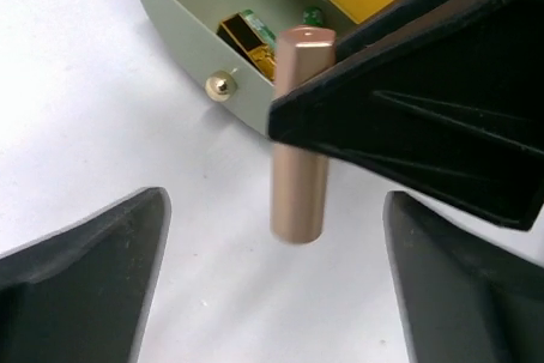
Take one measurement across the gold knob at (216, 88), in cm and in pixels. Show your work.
True span ≈ 2.2 cm
Edge pixels: (209, 97), (230, 75)
Span in the image = sqrt((230 - 209)^2 + (97 - 75)^2) = 30 px
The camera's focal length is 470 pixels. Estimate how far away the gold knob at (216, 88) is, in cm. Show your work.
Distance = focal length * true span / span in the image = 470 * 2.2 / 30 = 34.5 cm
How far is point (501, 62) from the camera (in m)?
0.112
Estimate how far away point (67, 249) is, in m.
0.093
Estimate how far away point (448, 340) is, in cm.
9.2
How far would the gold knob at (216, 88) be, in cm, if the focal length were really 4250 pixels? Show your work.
Distance = focal length * true span / span in the image = 4250 * 2.2 / 30 = 311.7 cm
